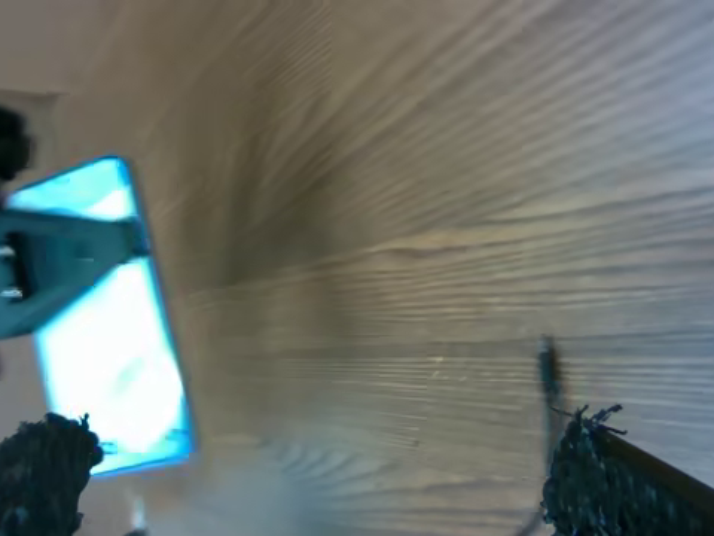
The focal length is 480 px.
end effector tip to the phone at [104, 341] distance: 195 mm
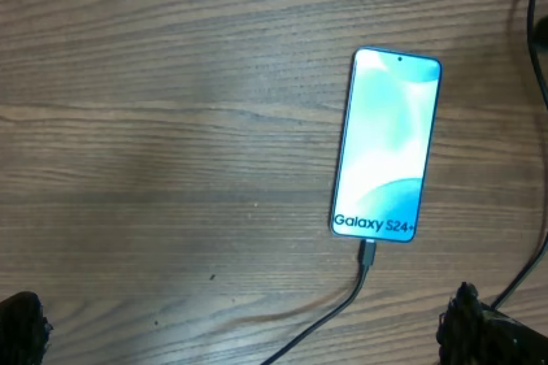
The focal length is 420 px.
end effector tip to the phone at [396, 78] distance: 303 mm
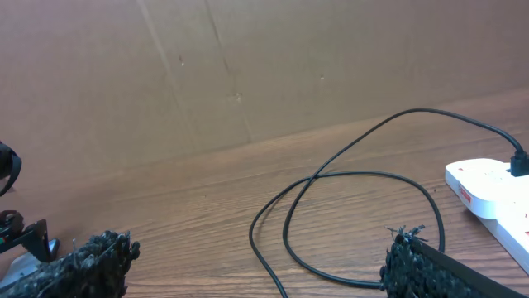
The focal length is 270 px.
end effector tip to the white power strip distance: 282 mm
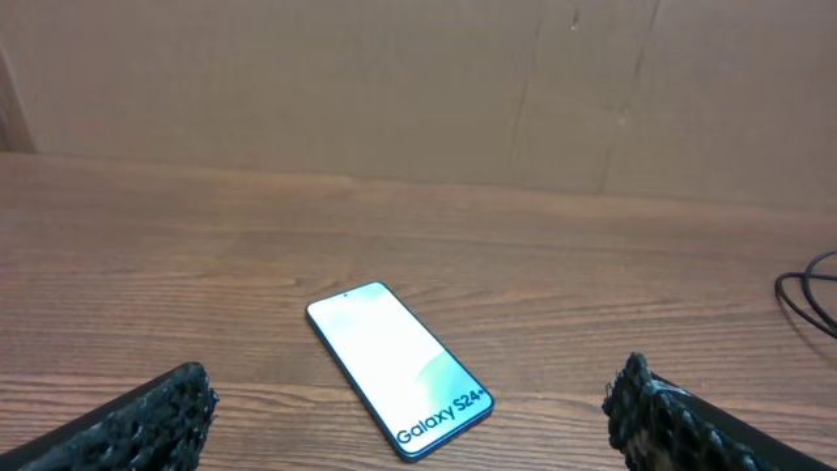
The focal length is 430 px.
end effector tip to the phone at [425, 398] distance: 202 mm
